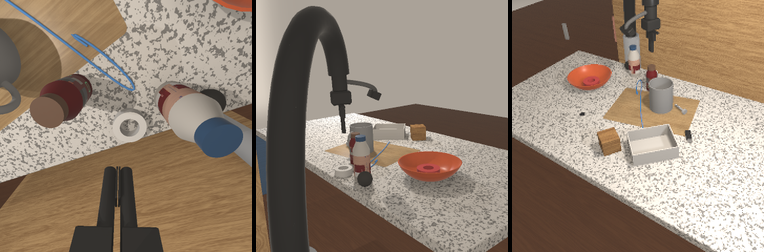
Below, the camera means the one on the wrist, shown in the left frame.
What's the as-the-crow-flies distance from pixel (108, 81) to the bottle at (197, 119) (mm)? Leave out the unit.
140
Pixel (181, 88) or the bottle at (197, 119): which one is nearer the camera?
bottle at (197, 119)
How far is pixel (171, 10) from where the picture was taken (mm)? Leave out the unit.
179
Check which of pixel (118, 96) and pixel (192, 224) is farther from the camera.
pixel (192, 224)
